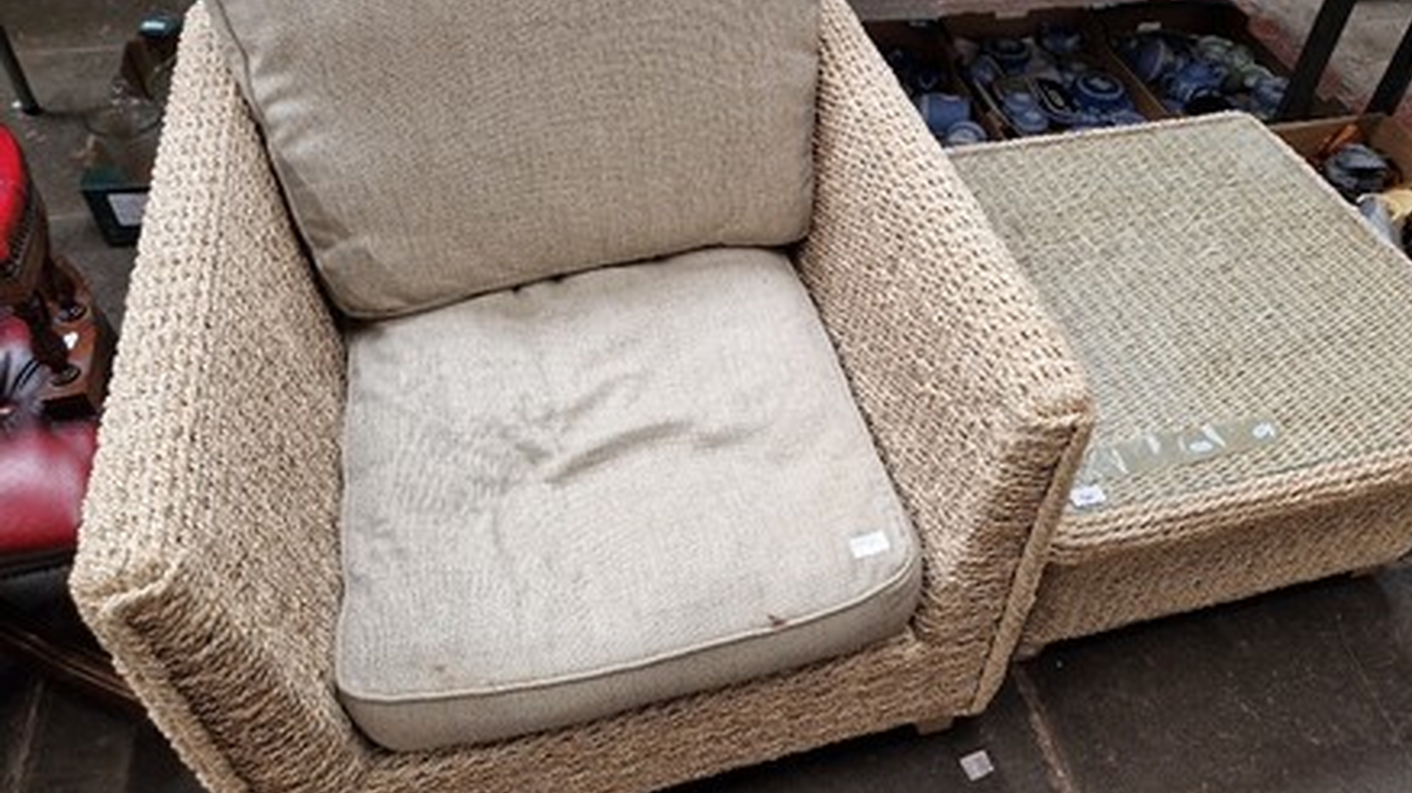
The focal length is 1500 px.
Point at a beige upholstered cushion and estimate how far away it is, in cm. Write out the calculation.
Location: (523, 59)
Edges: (233, 66), (813, 59)
Apparent size = sqrt((813 - 233)^2 + (66 - 59)^2) = 580 px
Real size: about 57.0 cm
Depth = focal length * real size / apparent size = 1500 * 57.0 / 580 = 147.4 cm
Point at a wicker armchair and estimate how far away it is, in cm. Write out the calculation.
Location: (275, 488)
Edges: (82, 556), (1088, 411)
Apparent size = sqrt((1088 - 82)^2 + (556 - 411)^2) = 1016 px
Real size: about 90.0 cm
Depth = focal length * real size / apparent size = 1500 * 90.0 / 1016 = 132.9 cm
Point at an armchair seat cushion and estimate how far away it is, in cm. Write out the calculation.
Location: (607, 501)
Edges: (349, 572), (865, 430)
Apparent size = sqrt((865 - 349)^2 + (572 - 430)^2) = 535 px
Real size: about 49.6 cm
Depth = focal length * real size / apparent size = 1500 * 49.6 / 535 = 139.1 cm
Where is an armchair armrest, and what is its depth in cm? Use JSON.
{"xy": [227, 472], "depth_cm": 119.9}
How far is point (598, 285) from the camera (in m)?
1.602
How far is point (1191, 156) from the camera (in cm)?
188.2
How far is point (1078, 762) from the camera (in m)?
1.661
